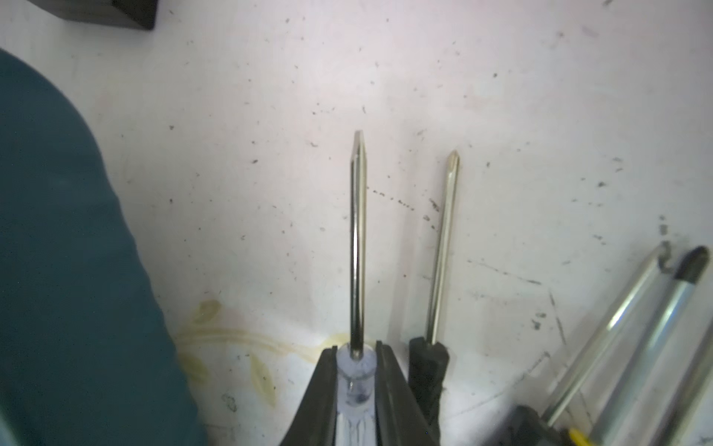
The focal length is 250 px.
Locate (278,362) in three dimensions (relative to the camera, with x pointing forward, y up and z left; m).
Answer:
(0.122, -0.065, 0.036)

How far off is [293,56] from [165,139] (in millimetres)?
80

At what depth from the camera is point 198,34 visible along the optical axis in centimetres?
12.7

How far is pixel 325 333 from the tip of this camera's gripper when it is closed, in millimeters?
26

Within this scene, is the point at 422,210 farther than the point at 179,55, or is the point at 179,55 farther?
the point at 179,55

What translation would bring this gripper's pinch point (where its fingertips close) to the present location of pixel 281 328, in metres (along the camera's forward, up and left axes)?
(0.026, 0.001, 0.035)

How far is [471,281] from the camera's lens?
104 millimetres

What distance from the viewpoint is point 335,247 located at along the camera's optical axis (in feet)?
0.38

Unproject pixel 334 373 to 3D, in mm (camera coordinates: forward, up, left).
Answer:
(71, -41, 5)

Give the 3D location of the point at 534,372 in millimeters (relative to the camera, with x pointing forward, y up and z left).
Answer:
(100, -57, -73)

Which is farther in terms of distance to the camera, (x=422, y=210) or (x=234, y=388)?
(x=234, y=388)

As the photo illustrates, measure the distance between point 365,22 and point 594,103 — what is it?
0.10 m

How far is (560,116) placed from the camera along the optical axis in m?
0.10

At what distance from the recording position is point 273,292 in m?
0.12

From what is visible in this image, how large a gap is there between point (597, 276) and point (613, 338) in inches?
0.88

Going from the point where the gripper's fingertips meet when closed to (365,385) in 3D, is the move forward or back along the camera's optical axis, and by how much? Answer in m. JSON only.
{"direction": "back", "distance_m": 0.021}

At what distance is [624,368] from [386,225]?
0.10 metres

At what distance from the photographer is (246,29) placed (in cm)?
12.1

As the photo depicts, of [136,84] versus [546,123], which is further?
[136,84]

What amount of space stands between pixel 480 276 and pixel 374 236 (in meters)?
0.05

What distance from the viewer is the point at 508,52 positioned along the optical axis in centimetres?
9.9

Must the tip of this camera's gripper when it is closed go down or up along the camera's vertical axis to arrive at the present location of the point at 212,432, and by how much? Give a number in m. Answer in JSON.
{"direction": "down", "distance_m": 0.053}

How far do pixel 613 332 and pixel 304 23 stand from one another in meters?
0.17

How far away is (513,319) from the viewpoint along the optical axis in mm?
101

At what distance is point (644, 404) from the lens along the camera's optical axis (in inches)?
3.64
